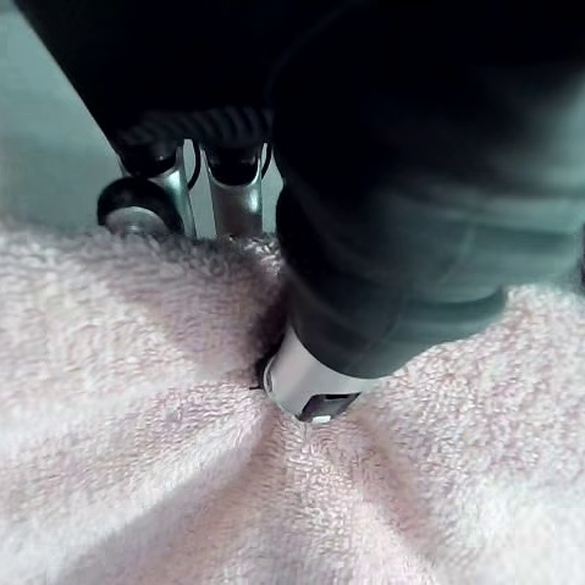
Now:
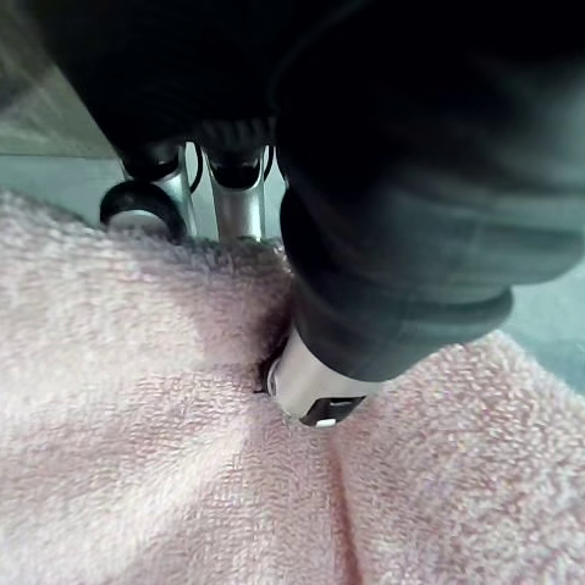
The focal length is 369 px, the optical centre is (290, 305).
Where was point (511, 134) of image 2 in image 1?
on the gripper
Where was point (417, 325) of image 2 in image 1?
on the gripper
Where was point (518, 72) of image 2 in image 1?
on the gripper
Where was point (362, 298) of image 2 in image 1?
on the gripper
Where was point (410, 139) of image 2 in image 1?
on the gripper
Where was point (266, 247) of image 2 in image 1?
on the gripper
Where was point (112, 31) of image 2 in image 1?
on the gripper
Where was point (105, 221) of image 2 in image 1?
on the gripper
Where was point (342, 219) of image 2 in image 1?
on the gripper
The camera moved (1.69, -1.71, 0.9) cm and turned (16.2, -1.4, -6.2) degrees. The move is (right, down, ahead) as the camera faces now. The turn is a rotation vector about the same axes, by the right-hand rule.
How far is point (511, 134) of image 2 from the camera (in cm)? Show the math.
Match in image 1: it moves with the camera, so can't triangulate
Depth by eye ≈ 4.8 cm
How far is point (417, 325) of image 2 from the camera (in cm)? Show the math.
Match in image 1: it moves with the camera, so can't triangulate
Depth by eye ≈ 7.1 cm
